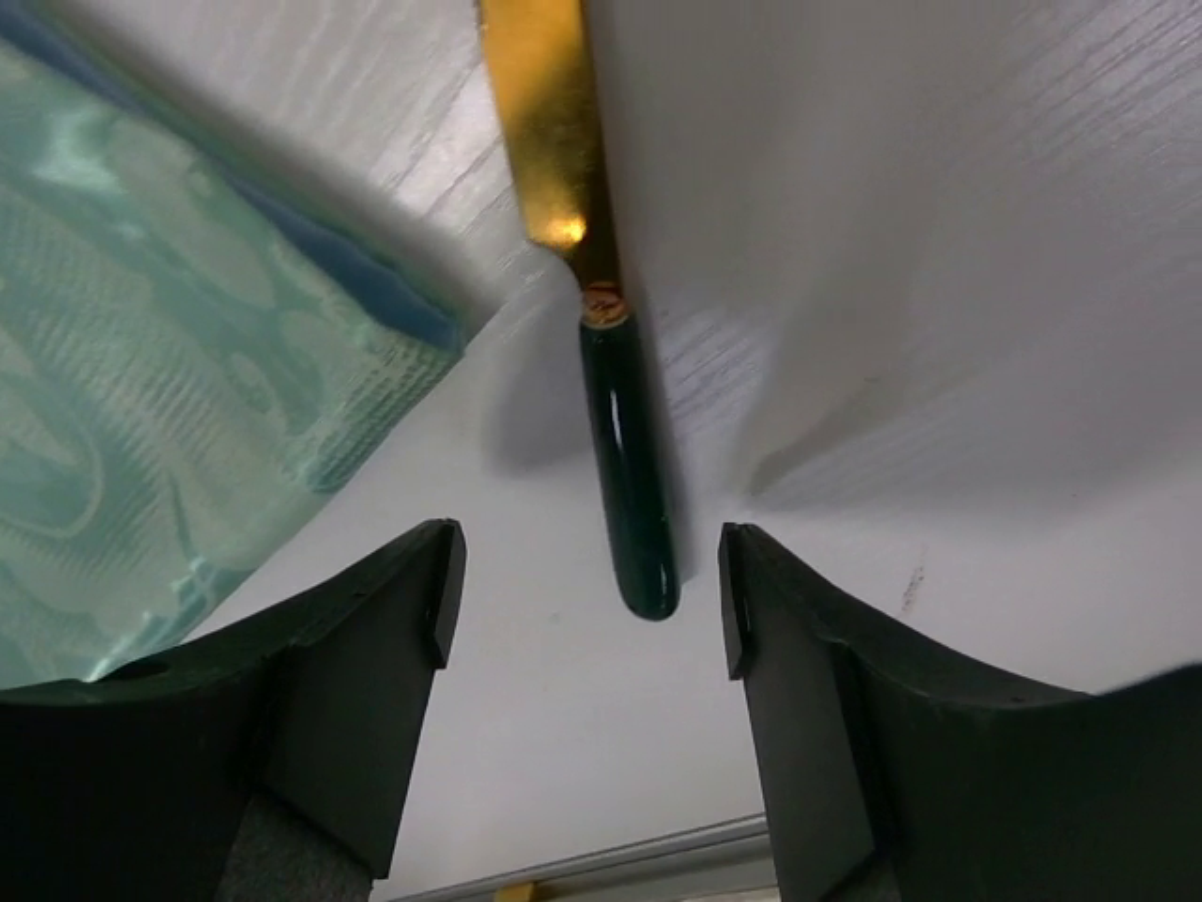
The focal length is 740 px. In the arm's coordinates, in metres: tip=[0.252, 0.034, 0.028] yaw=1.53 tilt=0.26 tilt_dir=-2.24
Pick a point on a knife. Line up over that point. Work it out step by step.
Knife: at (536, 42)
Going straight down, the gripper lands at: (598, 511)
Offset right in the image ≈ -0.008 m
Offset up in the image ≈ 0.089 m
Image right, in the arm's axes = (cos(yaw), sin(yaw)) = (cos(1.53), sin(1.53)) = (0.041, 0.999)
Image up, in the arm's axes = (-sin(yaw), cos(yaw)) = (-0.999, 0.041)
Move = offset right * image right + offset up * image up = -0.008 * (0.041, 0.999) + 0.089 * (-0.999, 0.041) = (-0.089, -0.004) m
Goal = tip + move = (0.252, 0.034) + (-0.089, -0.004) = (0.163, 0.030) m
Length of the move = sqrt((-0.089)^2 + (-0.004)^2) = 0.089 m
Lined up already (within 0.02 m)? 0.089 >= 0.02, so no
